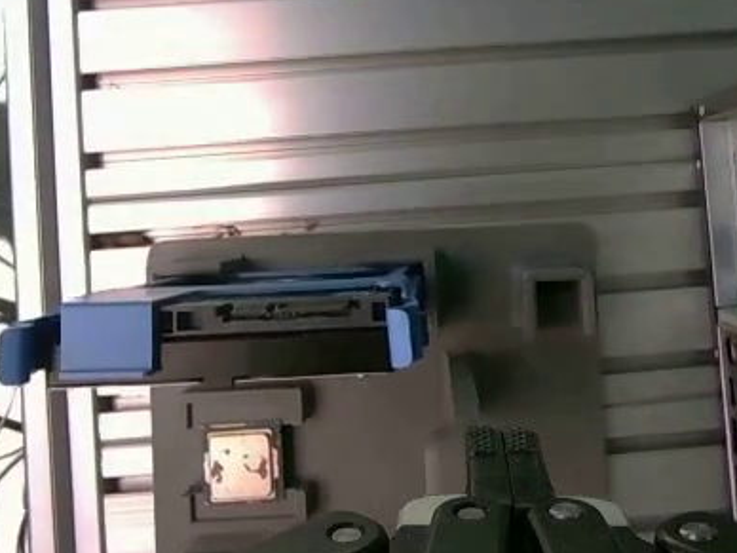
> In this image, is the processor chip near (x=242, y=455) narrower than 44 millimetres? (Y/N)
Y
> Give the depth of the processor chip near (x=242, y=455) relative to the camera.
13.7 inches
